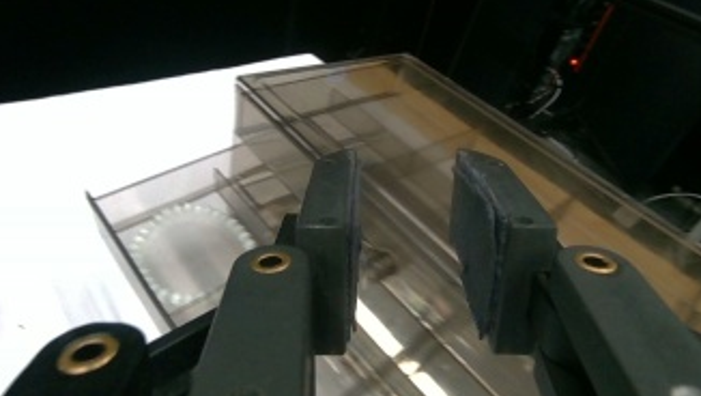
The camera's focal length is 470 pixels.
How far away from the viewer does point column 659, row 35 sit?
144cm
How far away from the viewer does point column 652, row 196 sit?
152cm
How far away from the viewer does point column 530, row 237 sit?
7cm
How far away from the viewer does point column 22, row 239 sit?
27cm
How far away from the viewer does point column 188, row 106 sit?
40cm
How far away from the viewer does point column 540, row 100 sit?
173cm
